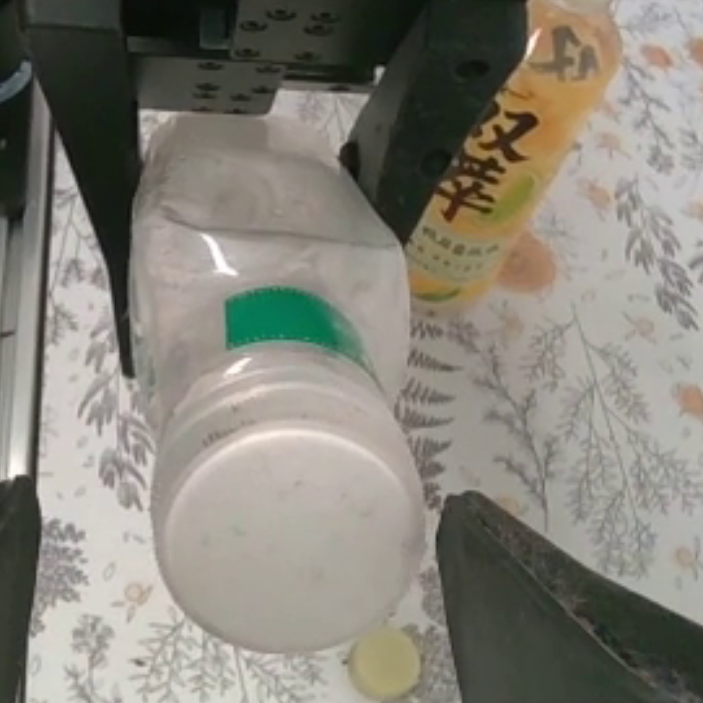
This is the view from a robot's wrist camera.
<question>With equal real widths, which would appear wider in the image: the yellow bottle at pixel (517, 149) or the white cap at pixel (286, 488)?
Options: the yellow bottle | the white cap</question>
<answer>the white cap</answer>
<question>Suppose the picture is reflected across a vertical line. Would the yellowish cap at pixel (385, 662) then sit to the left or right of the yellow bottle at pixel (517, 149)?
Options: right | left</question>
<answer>right</answer>
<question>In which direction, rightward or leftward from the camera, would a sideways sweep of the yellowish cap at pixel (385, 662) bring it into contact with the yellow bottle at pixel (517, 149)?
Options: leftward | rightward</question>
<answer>rightward</answer>
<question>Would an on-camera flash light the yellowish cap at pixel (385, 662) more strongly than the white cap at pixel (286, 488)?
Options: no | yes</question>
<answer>no</answer>
